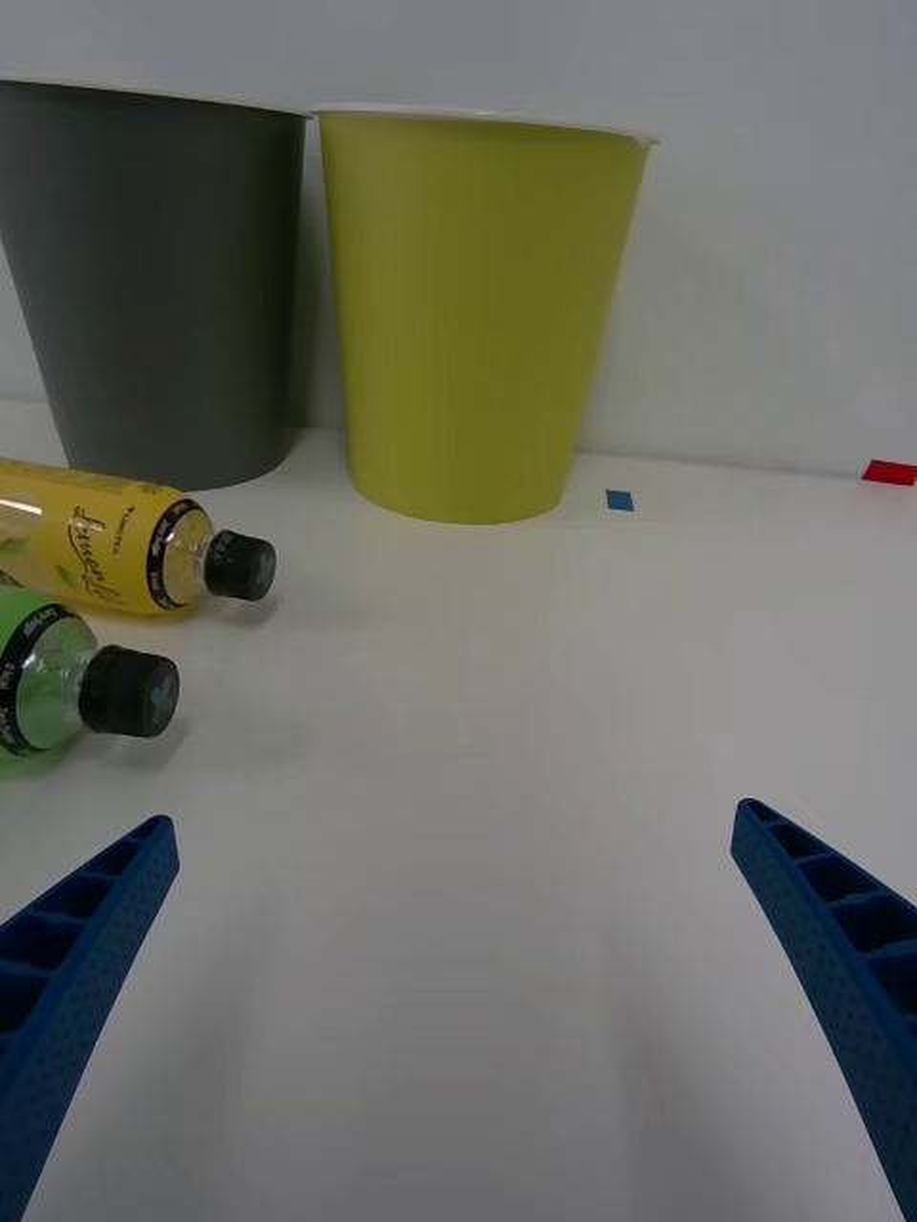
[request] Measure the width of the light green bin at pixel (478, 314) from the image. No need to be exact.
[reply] 0.17 m
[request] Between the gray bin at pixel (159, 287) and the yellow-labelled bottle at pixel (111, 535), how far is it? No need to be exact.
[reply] 0.18 m
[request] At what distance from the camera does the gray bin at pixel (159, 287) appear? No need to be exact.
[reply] 0.43 m
